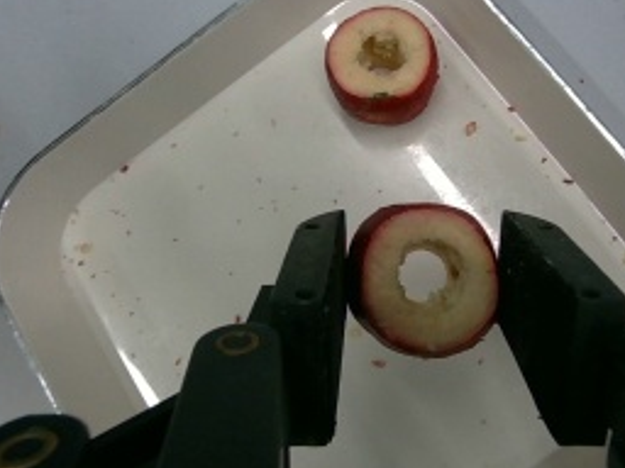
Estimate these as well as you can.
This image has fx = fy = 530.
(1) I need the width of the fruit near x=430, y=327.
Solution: About 2.3 cm
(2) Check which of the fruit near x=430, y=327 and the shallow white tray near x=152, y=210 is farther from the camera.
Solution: The shallow white tray
